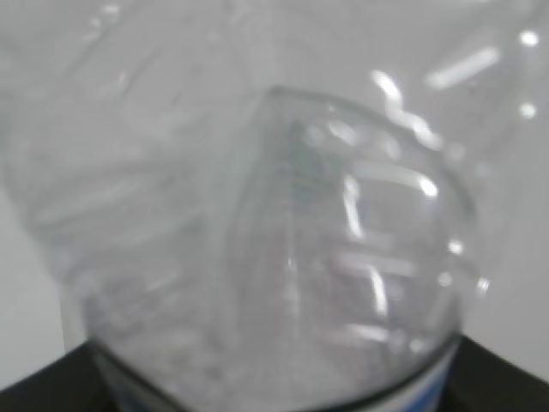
Distance from the point at (33, 321) to the point at (5, 350) (meters)? Tell me briefly.
roughly 0.035 m
I'd like the distance from the camera to the point at (5, 350). (in meters) Tell me briefly.
Roughly 0.355 m.
Can you tell how far the point at (33, 321) is from the camera (meters)? Answer in a sentence.
It's roughly 0.355 m from the lens.
